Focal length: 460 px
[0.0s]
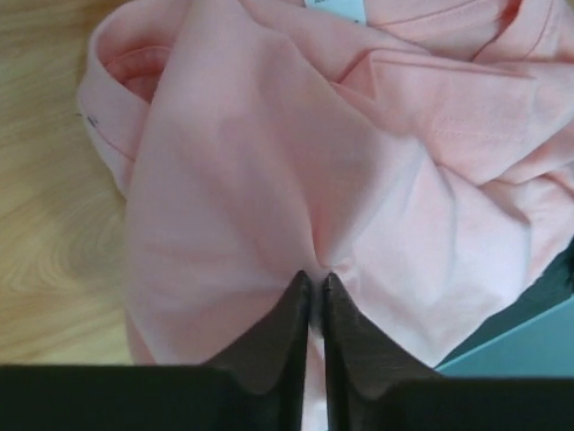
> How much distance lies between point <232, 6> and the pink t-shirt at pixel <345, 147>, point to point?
5.8 centimeters.
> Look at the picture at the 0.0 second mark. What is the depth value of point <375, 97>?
18.5 centimeters.
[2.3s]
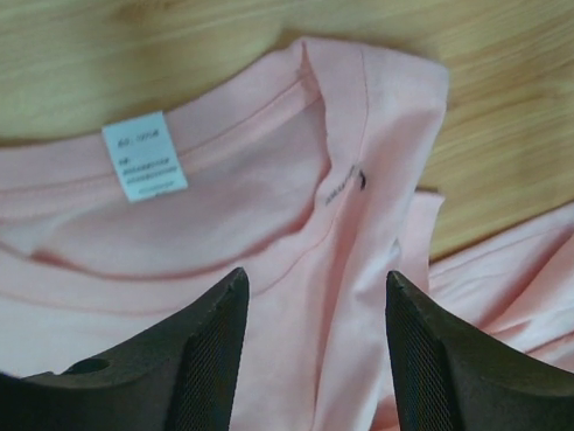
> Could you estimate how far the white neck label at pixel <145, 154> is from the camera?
19.5 centimeters.
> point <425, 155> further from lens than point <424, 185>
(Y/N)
N.
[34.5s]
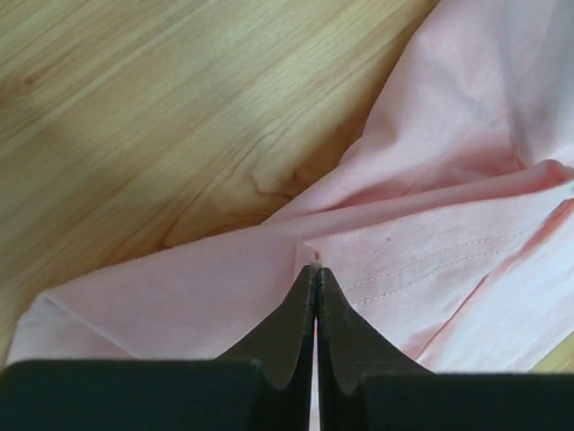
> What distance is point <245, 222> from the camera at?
18.1 centimeters.
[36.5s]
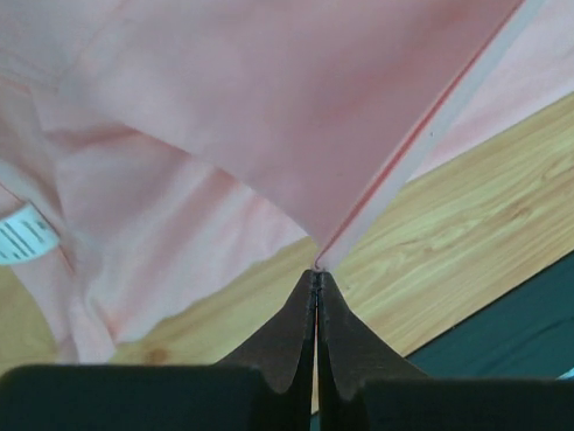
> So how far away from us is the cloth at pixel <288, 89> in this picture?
22.3 centimeters.
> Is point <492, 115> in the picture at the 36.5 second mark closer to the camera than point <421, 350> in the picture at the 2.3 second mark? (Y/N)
N.
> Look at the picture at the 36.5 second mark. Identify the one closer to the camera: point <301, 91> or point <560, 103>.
Point <301, 91>.
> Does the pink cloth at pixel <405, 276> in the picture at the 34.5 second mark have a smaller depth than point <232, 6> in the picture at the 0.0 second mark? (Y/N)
N.
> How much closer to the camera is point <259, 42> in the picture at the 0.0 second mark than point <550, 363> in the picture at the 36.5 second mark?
21.3 centimeters.
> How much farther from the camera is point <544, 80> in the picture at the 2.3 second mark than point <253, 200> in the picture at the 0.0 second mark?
7.6 centimeters.
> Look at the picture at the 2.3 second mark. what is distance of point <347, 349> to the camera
24.3 centimeters.
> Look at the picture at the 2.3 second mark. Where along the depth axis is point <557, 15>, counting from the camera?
21.4 centimeters.
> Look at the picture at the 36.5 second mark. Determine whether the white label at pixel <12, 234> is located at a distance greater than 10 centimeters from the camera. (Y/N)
Y.
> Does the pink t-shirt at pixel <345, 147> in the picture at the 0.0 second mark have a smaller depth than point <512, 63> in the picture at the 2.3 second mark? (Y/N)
Y.
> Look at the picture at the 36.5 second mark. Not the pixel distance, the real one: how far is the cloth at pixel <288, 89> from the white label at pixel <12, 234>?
15.1 centimeters.
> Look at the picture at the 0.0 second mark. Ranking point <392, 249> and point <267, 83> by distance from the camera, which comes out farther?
Point <392, 249>.
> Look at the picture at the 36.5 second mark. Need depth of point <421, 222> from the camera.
28.8 centimeters.
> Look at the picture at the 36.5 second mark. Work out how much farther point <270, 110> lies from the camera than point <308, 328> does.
12.9 centimeters.
